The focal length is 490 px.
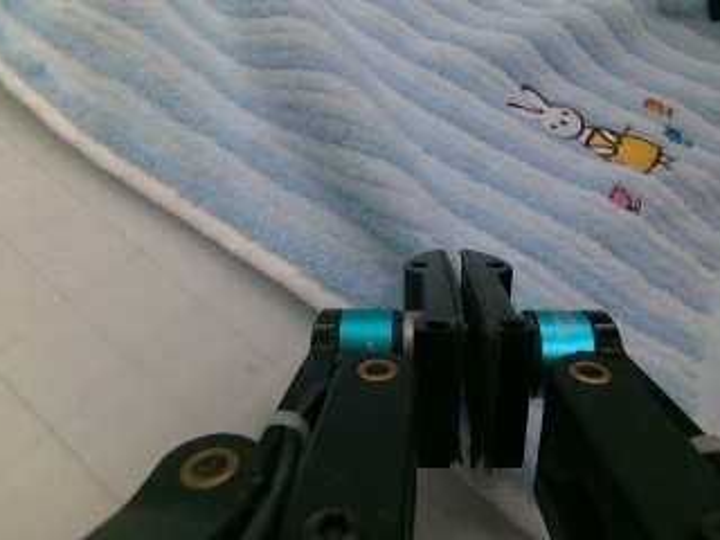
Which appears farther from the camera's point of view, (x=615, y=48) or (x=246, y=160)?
(x=615, y=48)

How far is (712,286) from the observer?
0.141m

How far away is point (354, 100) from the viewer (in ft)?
0.529

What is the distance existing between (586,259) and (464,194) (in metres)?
0.043

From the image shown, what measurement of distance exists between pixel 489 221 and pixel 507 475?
3.24 inches

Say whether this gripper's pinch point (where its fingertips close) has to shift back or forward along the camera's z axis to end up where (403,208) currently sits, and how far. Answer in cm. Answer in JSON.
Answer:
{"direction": "forward", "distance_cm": 3.1}

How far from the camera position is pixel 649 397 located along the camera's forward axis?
62 mm

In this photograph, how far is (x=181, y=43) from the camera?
0.181m

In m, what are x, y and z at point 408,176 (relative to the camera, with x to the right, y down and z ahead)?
(0.015, -0.029, 0.149)

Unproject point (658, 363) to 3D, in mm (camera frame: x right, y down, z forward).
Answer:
(74, 23, 115)

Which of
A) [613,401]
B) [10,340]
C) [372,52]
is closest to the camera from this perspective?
[613,401]

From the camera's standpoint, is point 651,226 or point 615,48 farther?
point 615,48

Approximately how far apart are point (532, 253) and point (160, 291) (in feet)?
0.340

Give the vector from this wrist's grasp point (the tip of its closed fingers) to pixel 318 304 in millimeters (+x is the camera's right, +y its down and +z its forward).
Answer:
(-31, 2, 17)

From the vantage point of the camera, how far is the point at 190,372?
0.118m

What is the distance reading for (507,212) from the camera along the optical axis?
5.97 inches

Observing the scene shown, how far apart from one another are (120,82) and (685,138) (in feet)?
0.678

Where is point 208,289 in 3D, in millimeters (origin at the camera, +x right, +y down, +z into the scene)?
(-39, 5, 130)

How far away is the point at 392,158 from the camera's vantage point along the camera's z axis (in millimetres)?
152

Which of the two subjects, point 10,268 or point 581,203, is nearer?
point 10,268

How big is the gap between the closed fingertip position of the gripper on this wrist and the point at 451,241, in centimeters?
2.8

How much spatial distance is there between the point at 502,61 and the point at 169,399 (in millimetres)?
170

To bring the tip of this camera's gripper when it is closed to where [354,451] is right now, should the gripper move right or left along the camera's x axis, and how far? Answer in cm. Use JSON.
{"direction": "left", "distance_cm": 2.1}

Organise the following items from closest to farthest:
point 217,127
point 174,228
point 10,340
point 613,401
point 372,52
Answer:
point 613,401, point 10,340, point 174,228, point 217,127, point 372,52

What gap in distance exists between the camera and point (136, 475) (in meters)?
0.105

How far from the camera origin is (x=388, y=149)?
0.153m

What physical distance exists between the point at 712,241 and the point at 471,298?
115mm
